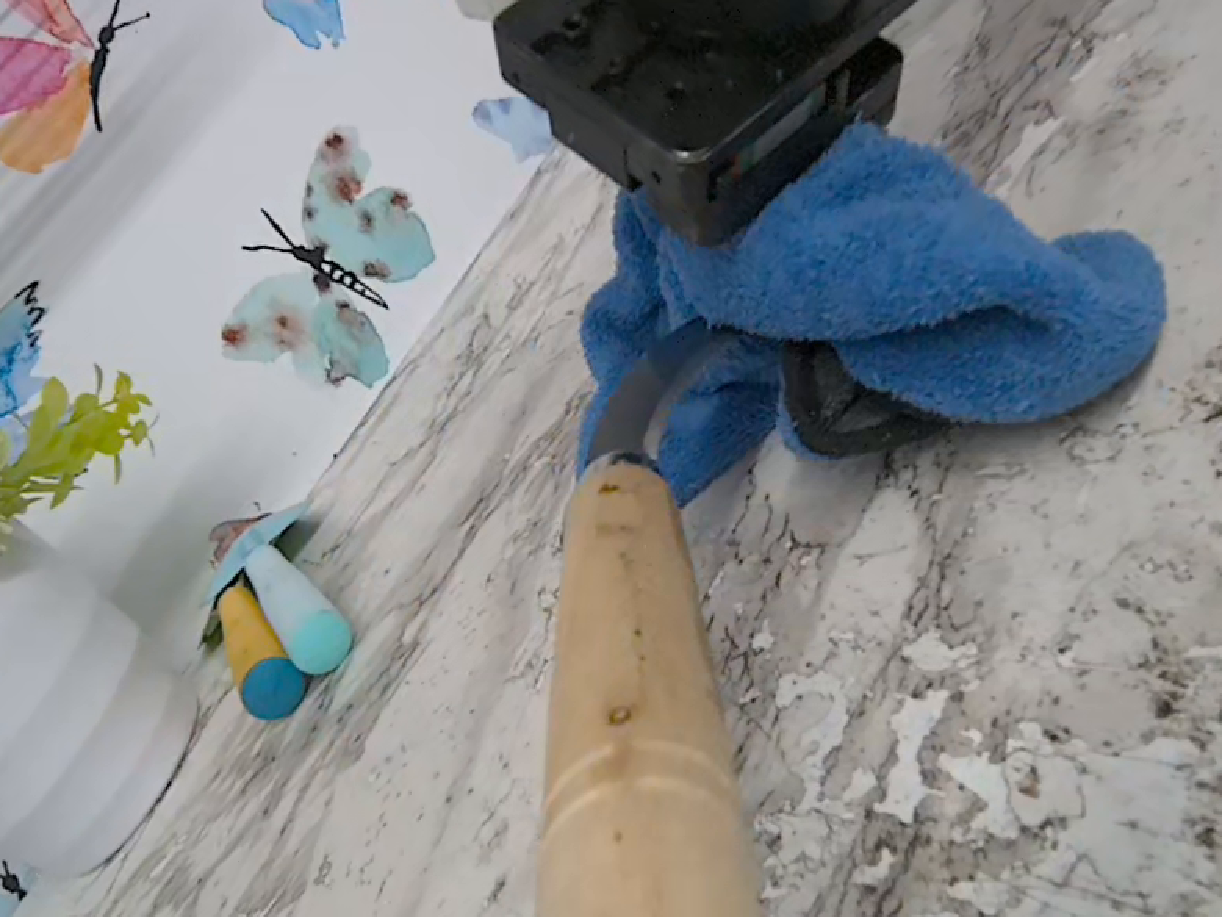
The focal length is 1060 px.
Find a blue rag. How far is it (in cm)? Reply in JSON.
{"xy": [978, 320], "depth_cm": 22.6}
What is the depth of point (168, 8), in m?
0.577
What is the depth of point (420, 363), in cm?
57.3
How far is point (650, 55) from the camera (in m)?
0.217
